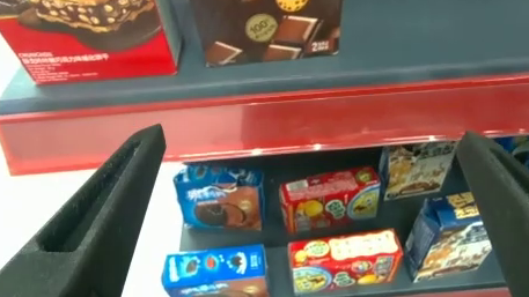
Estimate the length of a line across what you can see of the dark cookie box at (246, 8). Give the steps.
Real span ~ 8.6 cm
Opposite edges: (192, 8), (340, 8)
Span in the image = 340 - 192 = 148 px
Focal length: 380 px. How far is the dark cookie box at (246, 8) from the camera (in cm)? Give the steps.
Distance from the camera = focal length * real span / span in the image = 380 * 8.6 / 148 = 22.1 cm
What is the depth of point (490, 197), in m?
0.107
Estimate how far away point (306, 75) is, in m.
0.235
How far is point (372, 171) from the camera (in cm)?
55.9
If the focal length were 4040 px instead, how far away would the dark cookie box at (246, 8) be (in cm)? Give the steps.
Distance from the camera = focal length * real span / span in the image = 4040 * 8.6 / 148 = 234.8 cm
